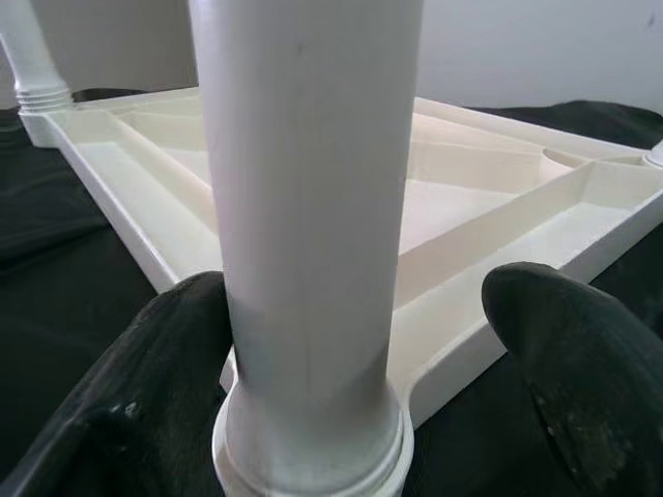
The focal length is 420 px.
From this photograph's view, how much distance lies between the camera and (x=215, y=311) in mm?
78

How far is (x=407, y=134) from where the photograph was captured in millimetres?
71

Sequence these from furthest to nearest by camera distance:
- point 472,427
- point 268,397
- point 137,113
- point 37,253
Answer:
point 137,113 > point 37,253 > point 472,427 > point 268,397

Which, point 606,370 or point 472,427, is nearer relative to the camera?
point 606,370

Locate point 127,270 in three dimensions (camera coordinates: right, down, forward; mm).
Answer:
(-111, 15, 229)

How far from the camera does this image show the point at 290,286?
0.236 ft

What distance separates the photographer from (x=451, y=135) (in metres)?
0.323

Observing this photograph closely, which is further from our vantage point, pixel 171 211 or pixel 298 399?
pixel 171 211

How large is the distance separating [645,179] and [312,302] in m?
0.251

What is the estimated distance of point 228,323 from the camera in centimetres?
8.3

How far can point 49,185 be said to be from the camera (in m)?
0.332

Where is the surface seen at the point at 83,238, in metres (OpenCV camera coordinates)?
(-0.154, -0.003, 0.260)

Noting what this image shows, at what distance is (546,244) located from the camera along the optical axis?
0.219m

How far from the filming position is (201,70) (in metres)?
0.067

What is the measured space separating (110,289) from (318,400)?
0.577ft

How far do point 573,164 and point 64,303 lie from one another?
308mm

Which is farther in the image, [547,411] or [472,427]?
[472,427]

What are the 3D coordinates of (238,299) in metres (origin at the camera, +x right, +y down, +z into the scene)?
(-0.017, 0.011, 0.079)

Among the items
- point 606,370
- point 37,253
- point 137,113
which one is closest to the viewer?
point 606,370

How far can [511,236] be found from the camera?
0.221 metres

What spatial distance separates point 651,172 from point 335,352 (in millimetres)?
247

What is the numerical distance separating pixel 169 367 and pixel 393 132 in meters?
0.050
